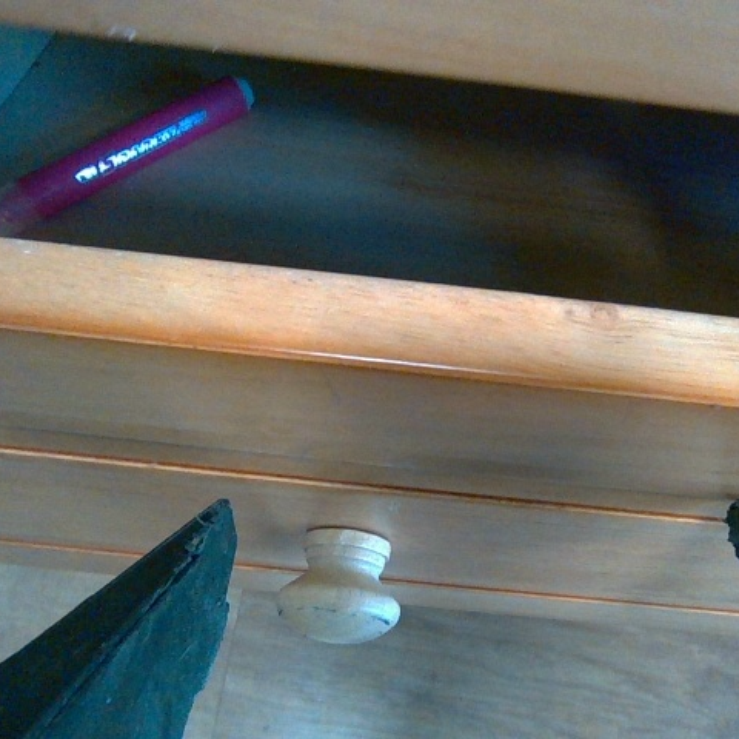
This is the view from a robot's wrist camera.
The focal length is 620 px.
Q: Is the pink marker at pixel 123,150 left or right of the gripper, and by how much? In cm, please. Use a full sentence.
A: Lining my fingers up with the pink marker at pixel 123,150 takes a sideways move of 11.8 cm to the left.
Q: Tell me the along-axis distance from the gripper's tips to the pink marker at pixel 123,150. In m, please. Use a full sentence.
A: In the pointing direction, the distance still to close between the jaws and the pink marker at pixel 123,150 is 0.157 m.
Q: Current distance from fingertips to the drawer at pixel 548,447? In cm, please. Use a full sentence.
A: The distance separating the drawer at pixel 548,447 from the fingertips is 2.4 cm.
